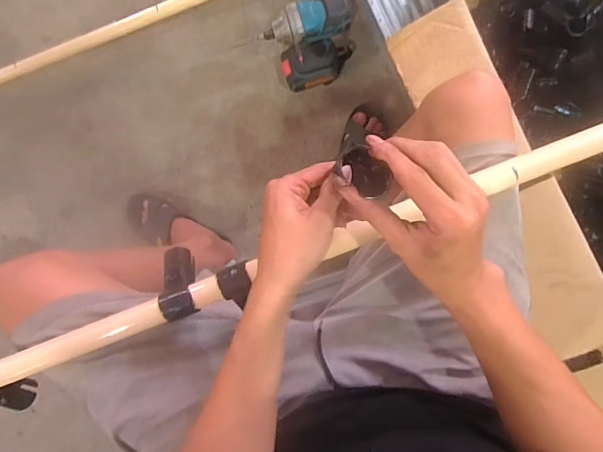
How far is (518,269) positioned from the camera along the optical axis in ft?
1.470

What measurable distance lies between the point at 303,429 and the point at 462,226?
10.22 inches

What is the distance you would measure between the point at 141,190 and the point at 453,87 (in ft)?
2.321

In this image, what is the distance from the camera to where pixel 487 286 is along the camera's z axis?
0.340 metres

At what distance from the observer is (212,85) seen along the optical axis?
943 mm

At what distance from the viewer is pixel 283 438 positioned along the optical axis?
409 millimetres

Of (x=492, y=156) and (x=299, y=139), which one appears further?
(x=299, y=139)

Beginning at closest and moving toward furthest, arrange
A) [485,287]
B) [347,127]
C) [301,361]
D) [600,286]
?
1. [485,287]
2. [301,361]
3. [600,286]
4. [347,127]

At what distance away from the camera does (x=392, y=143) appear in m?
0.313

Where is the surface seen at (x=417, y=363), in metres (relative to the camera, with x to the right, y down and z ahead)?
(0.124, 0.147, 0.445)

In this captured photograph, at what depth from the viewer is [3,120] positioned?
981 millimetres

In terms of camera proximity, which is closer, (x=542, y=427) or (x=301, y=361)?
(x=542, y=427)

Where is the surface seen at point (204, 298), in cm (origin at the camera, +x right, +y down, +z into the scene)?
(-10.0, 7.5, 43.7)

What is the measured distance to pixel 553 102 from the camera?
72.3 cm

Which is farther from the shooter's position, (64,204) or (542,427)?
(64,204)

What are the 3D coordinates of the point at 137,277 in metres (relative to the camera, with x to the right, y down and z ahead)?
(-0.227, 0.071, 0.589)

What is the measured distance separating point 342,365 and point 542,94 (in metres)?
0.591

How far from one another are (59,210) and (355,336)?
780 mm

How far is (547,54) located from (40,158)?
1044mm

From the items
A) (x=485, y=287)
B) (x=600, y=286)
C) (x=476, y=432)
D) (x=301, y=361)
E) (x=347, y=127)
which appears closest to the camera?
(x=485, y=287)

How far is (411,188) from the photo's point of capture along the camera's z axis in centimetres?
29.8

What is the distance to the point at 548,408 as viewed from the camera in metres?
0.337

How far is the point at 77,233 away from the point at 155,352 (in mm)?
587
